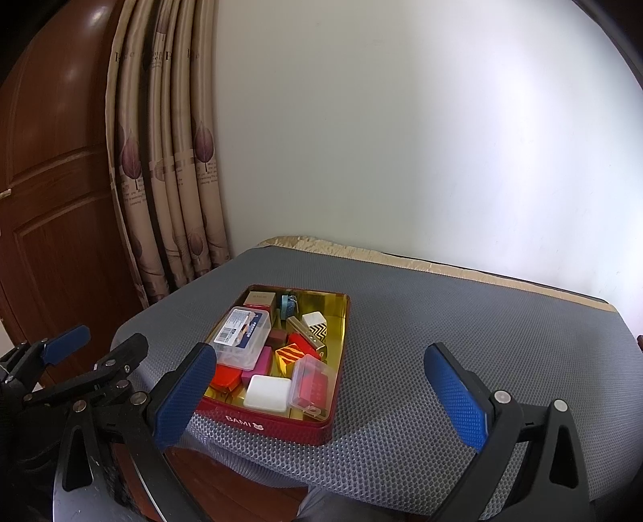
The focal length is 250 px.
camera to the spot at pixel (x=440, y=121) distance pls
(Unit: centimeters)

Around 48.6cm.

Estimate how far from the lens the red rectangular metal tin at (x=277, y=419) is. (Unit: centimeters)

Maybe 21.0cm.

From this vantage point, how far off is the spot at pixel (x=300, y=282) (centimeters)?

About 55.8cm.

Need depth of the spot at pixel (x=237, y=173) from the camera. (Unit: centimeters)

That's 85.6cm.

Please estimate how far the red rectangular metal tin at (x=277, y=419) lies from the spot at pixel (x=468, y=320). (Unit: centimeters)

approx 37.5cm

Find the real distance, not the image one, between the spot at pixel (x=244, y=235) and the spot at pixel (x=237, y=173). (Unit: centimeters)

~25.2cm

